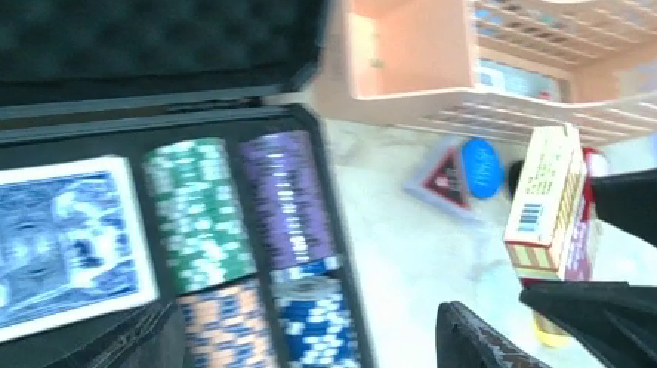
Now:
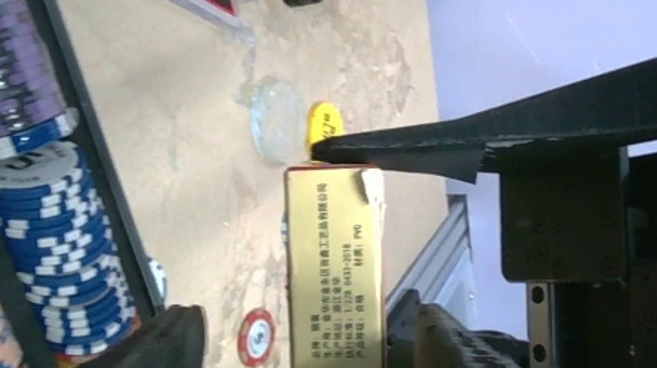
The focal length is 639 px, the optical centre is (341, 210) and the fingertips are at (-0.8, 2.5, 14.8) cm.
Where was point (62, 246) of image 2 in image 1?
[321, 344]
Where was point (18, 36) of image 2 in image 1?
[313, 206]
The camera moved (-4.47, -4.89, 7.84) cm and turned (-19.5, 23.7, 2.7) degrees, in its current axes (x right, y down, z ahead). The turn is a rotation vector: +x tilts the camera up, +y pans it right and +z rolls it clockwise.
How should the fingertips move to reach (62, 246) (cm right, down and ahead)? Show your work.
Same point in image 1: (321, 344)
Lens distortion: small
Corrected for the turn = (321, 344) rotated by (19.5, -23.7, -2.7) degrees = (38, 131)
Shift in y = 131 − 246 = -115 px
Pixels from centre = 131 − 210 = -79 px
Depth = (focal length × move down − pixels from centre × move ahead) ÷ shift = (639 × (-4.89) − (-79) × 7.84) ÷ (-115) = (-3124.71 − (-619.36)) ÷ (-115) = -2505.35 ÷ (-115) = 21.8 cm
Right of the camera = (x − centre x) × depth ÷ focal length = (62 − 341) × 21.8 ÷ 639 = -9.5 cm
Down from the camera = (y − centre y) × depth ÷ focal length = (246 − 210) × 21.8 ÷ 639 = 1.2 cm
Offset = (right, down, depth) − fingertips = (-9.5, 1.2, 21.8) − (-0.8, 2.5, 14.8) = (-8.7, -1.3, 7.0) cm
Is that point where the fingertips would close? no
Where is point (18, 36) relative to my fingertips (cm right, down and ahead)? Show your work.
Same point in image 1: (313, 206)
Lens distortion: small
Corrected for the turn = (313, 206) rotated by (19.5, -23.7, -2.7) degrees = (5, -30)
Shift in y = -30 − 36 = -66 px
Pixels from centre = -30 − 210 = -240 px
Depth = (focal length × move down − pixels from centre × move ahead) ÷ shift = (639 × (-4.89) − (-240) × 7.84) ÷ (-66) = (-3124.71 − (-1881.6)) ÷ (-66) = -1243.11 ÷ (-66) = 18.8 cm
Right of the camera = (x − centre x) × depth ÷ focal length = (18 − 341) × 18.8 ÷ 639 = -9.5 cm
Down from the camera = (y − centre y) × depth ÷ focal length = (36 − 210) × 18.8 ÷ 639 = -5.1 cm
Offset = (right, down, depth) − fingertips = (-9.5, -5.1, 18.8) − (-0.8, 2.5, 14.8) = (-8.7, -7.6, 4.0) cm
Is that point where the fingertips would close? no
